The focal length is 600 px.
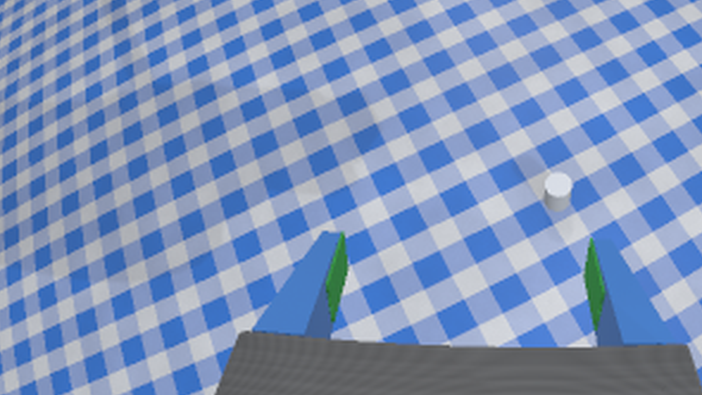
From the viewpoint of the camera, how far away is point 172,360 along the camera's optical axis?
0.32 metres

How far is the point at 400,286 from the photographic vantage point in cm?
30.7

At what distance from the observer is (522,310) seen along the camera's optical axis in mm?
284

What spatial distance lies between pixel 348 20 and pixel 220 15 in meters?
0.11

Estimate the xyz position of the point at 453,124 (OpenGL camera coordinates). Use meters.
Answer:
(0.059, 0.042, -0.339)

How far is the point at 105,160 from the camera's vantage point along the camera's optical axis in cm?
39.9

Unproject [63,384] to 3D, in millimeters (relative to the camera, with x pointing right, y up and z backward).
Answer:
(-182, -117, -335)

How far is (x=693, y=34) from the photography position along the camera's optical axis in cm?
32.1

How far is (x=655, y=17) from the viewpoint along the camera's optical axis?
13.13 inches

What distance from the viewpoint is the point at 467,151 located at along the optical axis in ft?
1.08

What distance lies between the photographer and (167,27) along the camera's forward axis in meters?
0.44

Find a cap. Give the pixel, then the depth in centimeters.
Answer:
(558, 191), 28.5 centimeters

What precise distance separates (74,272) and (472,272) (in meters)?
0.25
